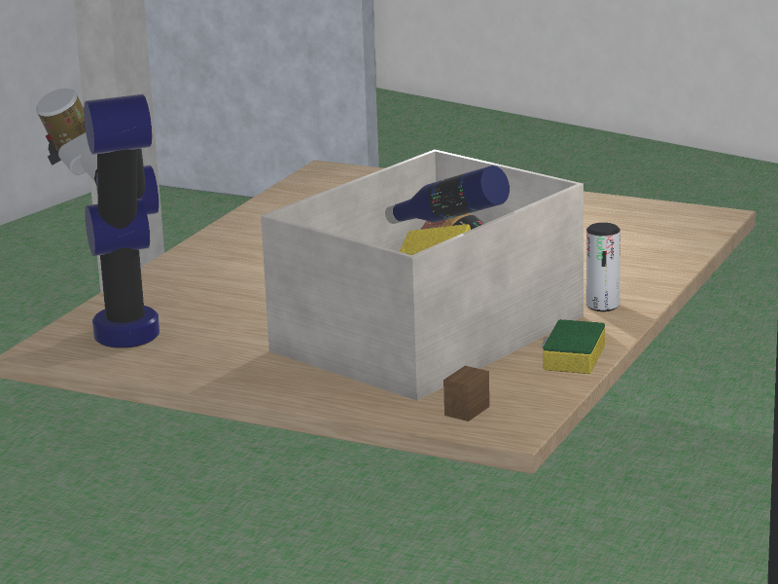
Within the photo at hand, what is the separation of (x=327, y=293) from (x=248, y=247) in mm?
587

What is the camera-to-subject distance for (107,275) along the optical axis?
10.187 ft

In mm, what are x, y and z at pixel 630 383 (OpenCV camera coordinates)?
(571, 217, 4767)

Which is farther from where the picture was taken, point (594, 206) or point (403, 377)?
point (594, 206)

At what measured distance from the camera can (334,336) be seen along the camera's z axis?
2981mm

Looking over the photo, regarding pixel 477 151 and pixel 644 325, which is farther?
pixel 477 151

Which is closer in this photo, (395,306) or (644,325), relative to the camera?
(395,306)

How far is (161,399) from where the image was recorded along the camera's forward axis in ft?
9.769

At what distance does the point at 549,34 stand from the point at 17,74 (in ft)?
5.927

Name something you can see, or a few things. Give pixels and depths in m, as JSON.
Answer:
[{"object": "can", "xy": [61, 116], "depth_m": 3.390}, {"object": "sponge", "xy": [574, 346], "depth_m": 2.970}]

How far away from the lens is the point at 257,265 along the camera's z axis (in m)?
3.442

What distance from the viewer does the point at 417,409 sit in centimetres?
287.6

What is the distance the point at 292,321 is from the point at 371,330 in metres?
0.165

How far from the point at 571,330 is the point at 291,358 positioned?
426mm

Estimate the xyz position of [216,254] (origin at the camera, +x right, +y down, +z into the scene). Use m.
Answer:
(-0.299, -0.065, 3.498)

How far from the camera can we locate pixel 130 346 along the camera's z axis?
10.234ft

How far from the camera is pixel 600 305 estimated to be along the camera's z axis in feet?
10.447

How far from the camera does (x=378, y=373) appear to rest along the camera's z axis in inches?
115.74
